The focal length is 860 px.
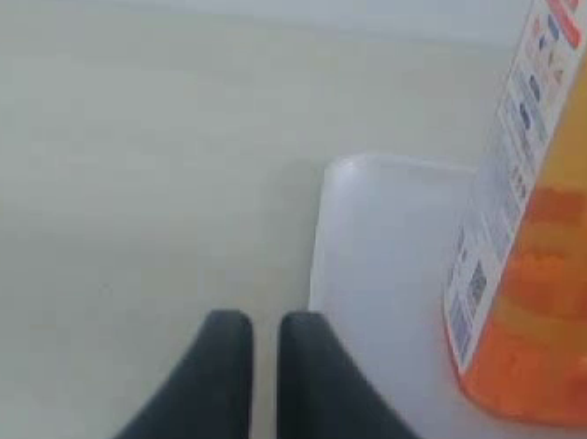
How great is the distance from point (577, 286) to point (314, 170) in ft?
0.749

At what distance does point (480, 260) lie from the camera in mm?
348

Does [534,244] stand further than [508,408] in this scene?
No

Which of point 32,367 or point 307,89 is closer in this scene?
point 32,367

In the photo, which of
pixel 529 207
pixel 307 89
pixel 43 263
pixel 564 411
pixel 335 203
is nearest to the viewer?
pixel 529 207

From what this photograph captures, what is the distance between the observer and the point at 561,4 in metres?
0.261

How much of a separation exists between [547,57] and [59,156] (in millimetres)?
305

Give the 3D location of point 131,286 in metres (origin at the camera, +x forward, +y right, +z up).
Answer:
(0.409, -0.076, -0.031)

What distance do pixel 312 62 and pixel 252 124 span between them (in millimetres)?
111

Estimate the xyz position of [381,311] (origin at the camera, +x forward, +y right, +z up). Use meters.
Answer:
(0.415, 0.042, -0.043)

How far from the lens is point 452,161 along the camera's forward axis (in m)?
0.540

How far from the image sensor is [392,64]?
2.131 ft

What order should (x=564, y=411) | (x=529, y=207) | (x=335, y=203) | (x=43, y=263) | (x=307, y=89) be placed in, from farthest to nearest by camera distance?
(x=307, y=89), (x=335, y=203), (x=43, y=263), (x=564, y=411), (x=529, y=207)

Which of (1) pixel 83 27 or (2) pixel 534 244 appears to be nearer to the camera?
(2) pixel 534 244

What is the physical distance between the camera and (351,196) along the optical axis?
492mm

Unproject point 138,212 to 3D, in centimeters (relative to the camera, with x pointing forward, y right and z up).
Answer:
(45.7, -8.2, 0.4)

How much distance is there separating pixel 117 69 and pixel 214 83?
6.7cm

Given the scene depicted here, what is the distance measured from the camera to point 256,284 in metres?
0.421

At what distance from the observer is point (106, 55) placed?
0.602 metres

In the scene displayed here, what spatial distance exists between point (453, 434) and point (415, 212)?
6.24 inches

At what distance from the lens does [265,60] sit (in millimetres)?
629

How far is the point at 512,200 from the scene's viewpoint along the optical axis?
0.311m

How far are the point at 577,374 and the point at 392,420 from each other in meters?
0.271
